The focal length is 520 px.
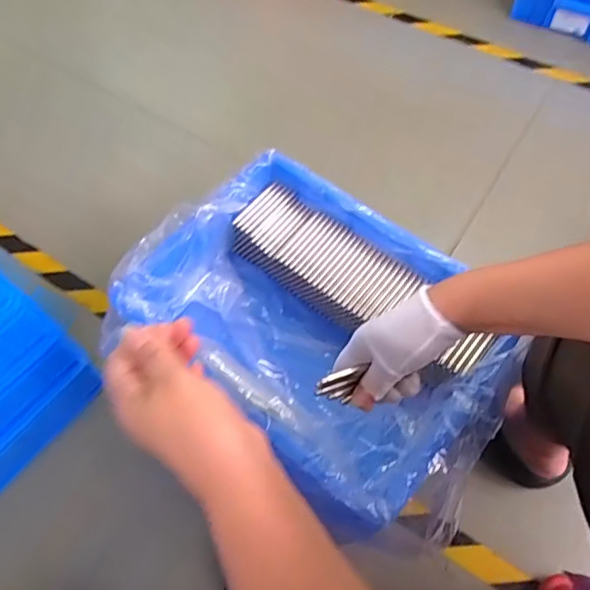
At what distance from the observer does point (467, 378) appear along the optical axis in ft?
1.876

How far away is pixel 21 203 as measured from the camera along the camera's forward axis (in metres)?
1.040

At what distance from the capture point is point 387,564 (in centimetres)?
74.1

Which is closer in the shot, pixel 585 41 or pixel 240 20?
pixel 585 41

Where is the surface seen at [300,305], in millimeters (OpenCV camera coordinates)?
(8, 14, 725)

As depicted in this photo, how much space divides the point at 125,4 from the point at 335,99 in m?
0.614

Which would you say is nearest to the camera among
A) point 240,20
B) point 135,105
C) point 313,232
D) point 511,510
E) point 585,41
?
point 313,232

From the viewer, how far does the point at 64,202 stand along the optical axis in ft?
3.458

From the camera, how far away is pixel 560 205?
53.25 inches

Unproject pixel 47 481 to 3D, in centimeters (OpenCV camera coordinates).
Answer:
(-48.1, 36.2, 101.3)

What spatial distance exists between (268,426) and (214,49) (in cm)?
125.3

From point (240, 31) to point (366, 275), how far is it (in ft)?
3.448

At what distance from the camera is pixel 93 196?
1060mm

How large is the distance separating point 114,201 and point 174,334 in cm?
79.4

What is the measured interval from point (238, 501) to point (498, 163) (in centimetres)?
128.2

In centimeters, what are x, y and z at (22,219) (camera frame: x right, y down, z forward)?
(-54.5, -15.1, 104.5)

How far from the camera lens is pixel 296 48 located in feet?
4.610

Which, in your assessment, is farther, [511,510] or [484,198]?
[484,198]

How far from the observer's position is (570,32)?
127.2 cm

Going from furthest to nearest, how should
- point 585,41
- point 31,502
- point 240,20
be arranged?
point 240,20 → point 585,41 → point 31,502

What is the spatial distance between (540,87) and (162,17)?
3.250ft

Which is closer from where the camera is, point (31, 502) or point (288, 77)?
point (31, 502)

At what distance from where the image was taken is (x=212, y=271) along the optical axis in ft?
2.436
